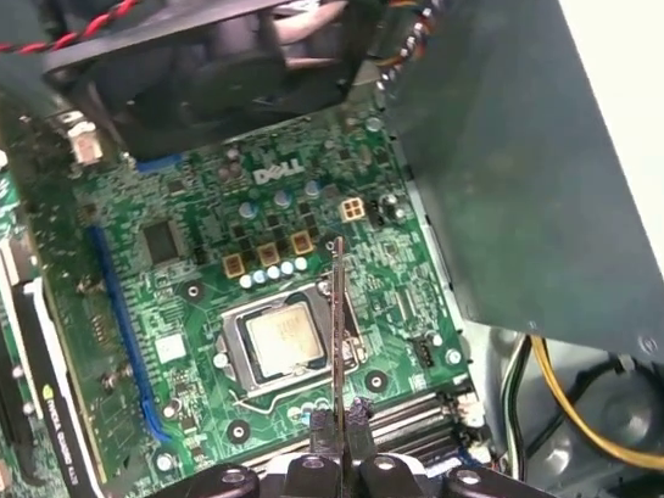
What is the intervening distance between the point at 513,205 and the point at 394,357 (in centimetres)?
11.1

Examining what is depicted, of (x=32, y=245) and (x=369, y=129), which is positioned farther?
(x=369, y=129)

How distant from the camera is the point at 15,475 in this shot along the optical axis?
22.7cm

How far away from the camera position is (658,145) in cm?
12.6

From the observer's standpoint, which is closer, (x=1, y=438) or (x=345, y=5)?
(x=345, y=5)

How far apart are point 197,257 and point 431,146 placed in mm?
130

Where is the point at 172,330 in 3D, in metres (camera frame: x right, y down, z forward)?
(-0.081, 0.041, 0.243)

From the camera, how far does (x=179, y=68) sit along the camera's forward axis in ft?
0.473

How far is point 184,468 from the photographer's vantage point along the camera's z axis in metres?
0.239

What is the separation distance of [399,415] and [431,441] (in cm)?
2.0

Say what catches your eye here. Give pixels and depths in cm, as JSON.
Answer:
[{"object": "black fan", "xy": [227, 51], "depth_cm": 14.0}, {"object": "CPU socket", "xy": [275, 345], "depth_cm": 24.2}]

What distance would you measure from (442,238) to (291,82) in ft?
0.399

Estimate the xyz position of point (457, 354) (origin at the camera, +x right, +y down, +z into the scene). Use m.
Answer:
(0.066, 0.056, 0.259)

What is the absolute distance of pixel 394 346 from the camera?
0.257m

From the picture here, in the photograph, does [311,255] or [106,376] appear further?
[311,255]

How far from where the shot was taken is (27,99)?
0.604ft

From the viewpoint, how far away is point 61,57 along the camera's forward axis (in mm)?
107

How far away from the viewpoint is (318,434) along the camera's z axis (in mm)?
134
